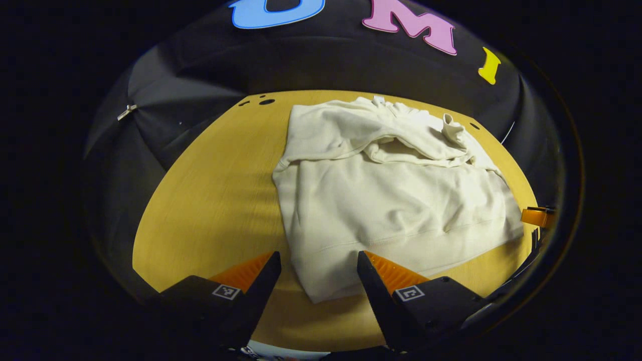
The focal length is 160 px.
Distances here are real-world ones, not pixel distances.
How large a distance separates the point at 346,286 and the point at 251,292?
0.311 feet

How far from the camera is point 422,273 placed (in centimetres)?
11.7

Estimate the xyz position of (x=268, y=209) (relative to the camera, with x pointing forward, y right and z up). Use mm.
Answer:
(189, -65, -35)

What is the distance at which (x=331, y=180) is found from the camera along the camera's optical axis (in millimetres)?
204

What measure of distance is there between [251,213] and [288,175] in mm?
76

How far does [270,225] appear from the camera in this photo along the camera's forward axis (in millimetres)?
175

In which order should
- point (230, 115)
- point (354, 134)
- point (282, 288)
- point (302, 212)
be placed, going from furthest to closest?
1. point (230, 115)
2. point (354, 134)
3. point (302, 212)
4. point (282, 288)

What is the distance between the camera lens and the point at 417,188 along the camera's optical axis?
0.193 m

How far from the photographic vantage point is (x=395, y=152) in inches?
9.21

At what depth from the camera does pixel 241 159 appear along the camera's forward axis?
252 millimetres

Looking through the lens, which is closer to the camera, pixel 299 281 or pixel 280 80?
pixel 299 281

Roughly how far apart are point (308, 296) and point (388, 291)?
3.62 inches

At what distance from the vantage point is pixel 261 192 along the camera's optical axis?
0.677ft

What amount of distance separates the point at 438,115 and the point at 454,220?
1.609 feet

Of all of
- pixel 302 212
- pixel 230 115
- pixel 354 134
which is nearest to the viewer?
pixel 302 212

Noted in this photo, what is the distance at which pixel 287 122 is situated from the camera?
333 millimetres

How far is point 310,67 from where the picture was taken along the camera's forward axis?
0.391 metres

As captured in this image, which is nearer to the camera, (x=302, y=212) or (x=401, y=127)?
(x=302, y=212)

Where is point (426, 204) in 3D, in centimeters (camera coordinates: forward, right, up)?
(17.4, 13.6, -2.9)

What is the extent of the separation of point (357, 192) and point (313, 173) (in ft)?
0.208

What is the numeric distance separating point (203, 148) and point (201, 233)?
236 mm

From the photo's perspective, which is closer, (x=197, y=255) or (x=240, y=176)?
(x=197, y=255)

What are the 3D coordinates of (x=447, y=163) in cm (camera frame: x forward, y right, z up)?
(22.6, 23.2, 4.5)
